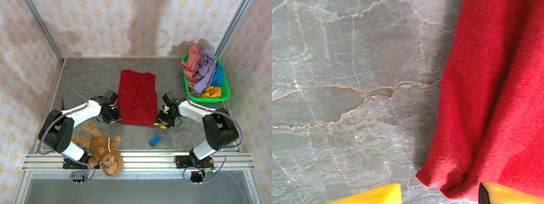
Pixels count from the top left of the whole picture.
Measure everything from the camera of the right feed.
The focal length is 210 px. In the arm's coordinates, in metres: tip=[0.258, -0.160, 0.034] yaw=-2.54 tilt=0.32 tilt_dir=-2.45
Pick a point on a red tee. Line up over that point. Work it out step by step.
Red tee: at (518, 95)
Spot straight below the gripper: (433, 179)
Error right in the picture ≈ 0.036 m
Error up in the picture ≈ 0.042 m
Picture right, in the arm's axes = (cos(yaw), sin(yaw)) = (cos(-2.54), sin(-2.54)) = (-0.824, -0.566)
Picture up, in the arm's axes = (-sin(yaw), cos(yaw)) = (0.566, -0.824)
Move = error right × picture right + error up × picture up = 0.036 × (-0.824, -0.566) + 0.042 × (0.566, -0.824) = (-0.006, -0.055) m
Target = tip + move = (0.258, -0.160) + (-0.006, -0.055) = (0.252, -0.215) m
Length of the move = √((-0.006)² + (-0.055)²) = 0.055 m
Lined up before the move (within 0.02 m)? 0.055 ≥ 0.02, so no
